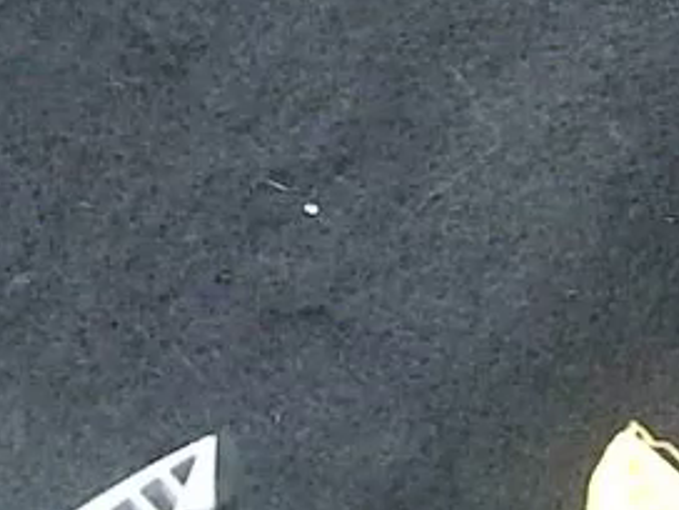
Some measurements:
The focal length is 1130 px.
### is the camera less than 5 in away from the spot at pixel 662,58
No

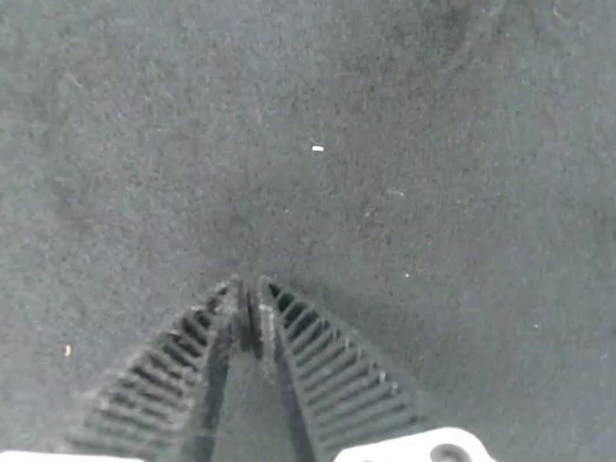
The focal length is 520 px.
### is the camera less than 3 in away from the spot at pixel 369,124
No

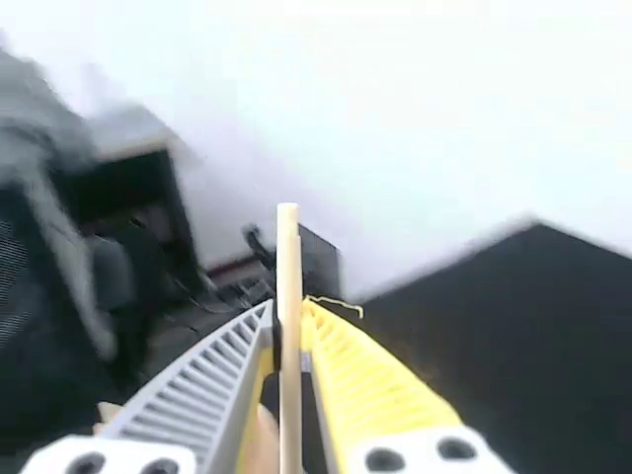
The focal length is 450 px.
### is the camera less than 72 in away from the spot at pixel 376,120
Yes

